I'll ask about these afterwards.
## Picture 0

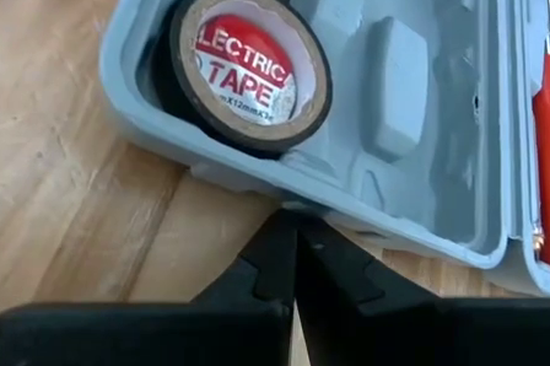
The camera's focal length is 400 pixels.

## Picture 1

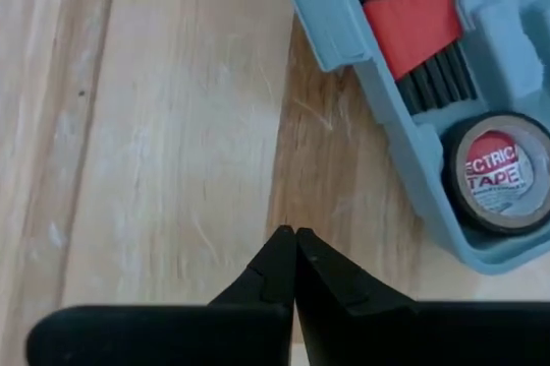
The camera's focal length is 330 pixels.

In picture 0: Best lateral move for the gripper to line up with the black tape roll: left.
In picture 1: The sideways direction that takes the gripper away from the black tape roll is left.
